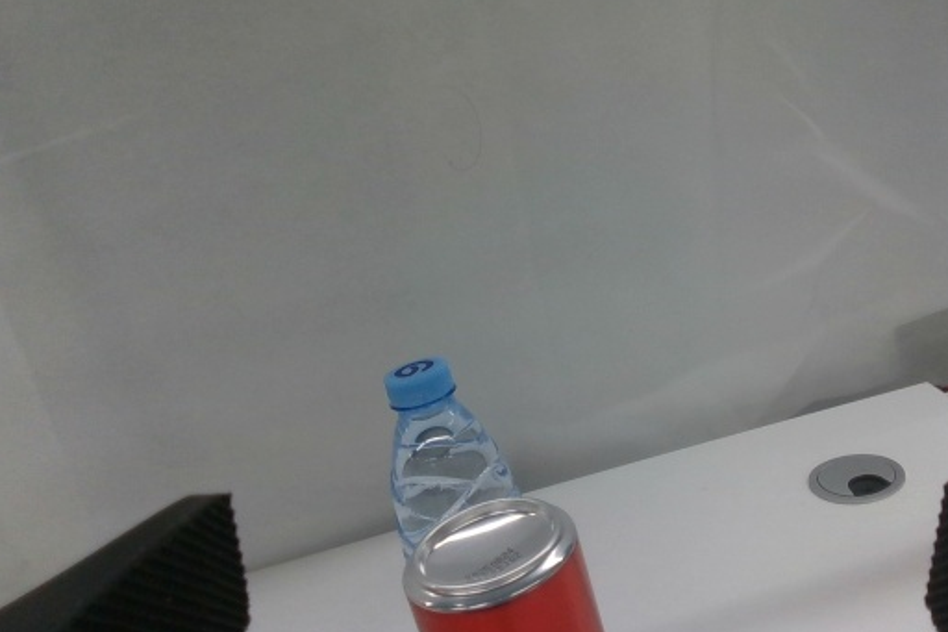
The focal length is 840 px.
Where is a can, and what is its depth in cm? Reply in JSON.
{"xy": [497, 577], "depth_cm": 28.6}
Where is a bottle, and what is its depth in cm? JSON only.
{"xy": [452, 473], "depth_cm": 40.5}
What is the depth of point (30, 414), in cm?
54.6
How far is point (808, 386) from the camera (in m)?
0.653
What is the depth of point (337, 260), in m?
0.557
